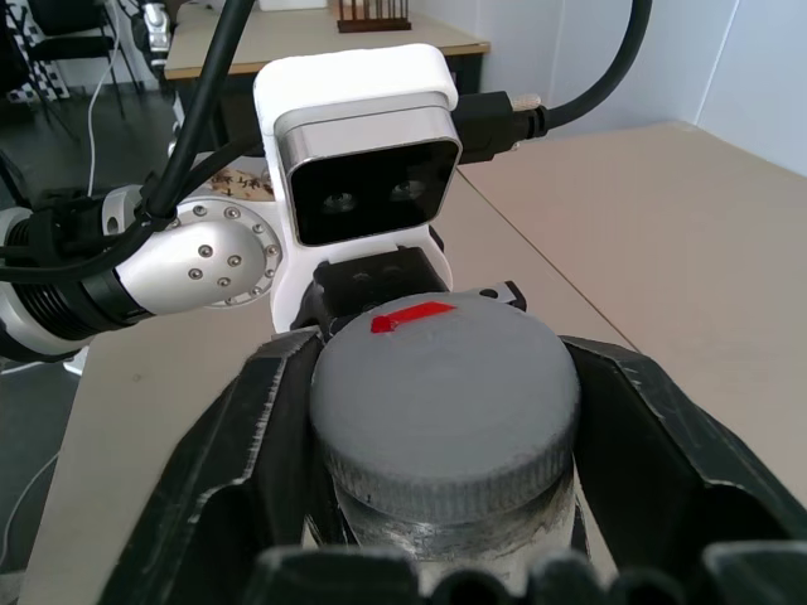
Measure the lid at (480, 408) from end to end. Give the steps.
Actual size ≈ 4.3 cm
Opposite edges: (312, 408), (578, 408)
Size in the image = 578 - 312 = 266 px
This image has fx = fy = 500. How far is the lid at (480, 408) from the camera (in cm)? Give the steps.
Depth = focal length × actual size / size in the image = 500 × 4.3 / 266 = 8.1 cm
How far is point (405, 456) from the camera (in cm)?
7.3
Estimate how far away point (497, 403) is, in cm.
7.9
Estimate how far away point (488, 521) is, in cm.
7.4
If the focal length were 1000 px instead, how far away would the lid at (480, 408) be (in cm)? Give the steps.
Depth = focal length × actual size / size in the image = 1000 × 4.3 / 266 = 16.2 cm
